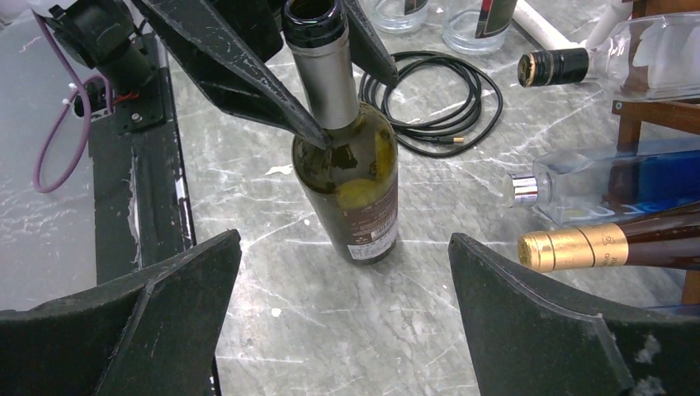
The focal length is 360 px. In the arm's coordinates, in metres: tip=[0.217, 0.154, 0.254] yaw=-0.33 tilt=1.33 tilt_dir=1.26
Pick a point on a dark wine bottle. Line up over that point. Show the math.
Dark wine bottle: at (652, 241)
Going straight down, the gripper lands at: (375, 321)
Error right in the picture ≈ 0.191 m
Error up in the picture ≈ 0.028 m
Picture right, in the arm's axes = (cos(yaw), sin(yaw)) = (cos(-0.33), sin(-0.33)) = (0.946, -0.324)
Picture up, in the arm's axes = (-sin(yaw), cos(yaw)) = (0.324, 0.946)
Move = error right × picture right + error up × picture up = 0.191 × (0.946, -0.324) + 0.028 × (0.324, 0.946) = (0.190, -0.035) m
Target = tip + move = (0.217, 0.154) + (0.190, -0.035) = (0.407, 0.119) m
Length of the move = √(0.190² + (-0.035)²) = 0.193 m
Lined up to begin with (within 0.02 m)? 0.193 ≥ 0.02, so no
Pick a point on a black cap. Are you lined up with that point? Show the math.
Black cap: at (547, 68)
Going straight down, the gripper lands at: (375, 321)
Error right in the picture ≈ 0.155 m
Error up in the picture ≈ 0.176 m
Picture right, in the arm's axes = (cos(yaw), sin(yaw)) = (cos(-0.33), sin(-0.33)) = (0.946, -0.324)
Picture up, in the arm's axes = (-sin(yaw), cos(yaw)) = (0.324, 0.946)
Move = error right × picture right + error up × picture up = 0.155 × (0.946, -0.324) + 0.176 × (0.324, 0.946) = (0.204, 0.116) m
Target = tip + move = (0.217, 0.154) + (0.204, 0.116) = (0.421, 0.270) m
Length of the move = √(0.204² + 0.116²) = 0.235 m
Lined up (within 0.02 m)? 0.235 ≥ 0.02, so no
